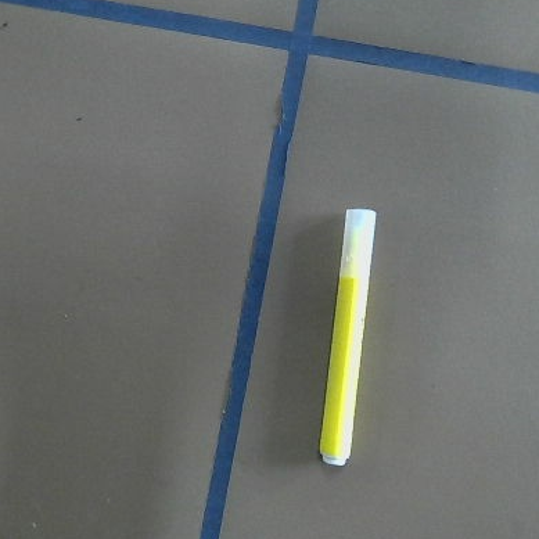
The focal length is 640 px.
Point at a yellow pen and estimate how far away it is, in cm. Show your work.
Pixel: (340, 410)
Opposite edges: (333, 465), (361, 210)
Size in the image = √((361 - 333)² + (465 - 210)²) = 257 px
Real size ≈ 13.2 cm
Distance from the camera = focal length × real size / size in the image = 640 × 13.2 / 257 = 32.9 cm
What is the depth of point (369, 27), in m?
0.340
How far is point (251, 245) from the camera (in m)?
0.342
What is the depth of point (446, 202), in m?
0.339
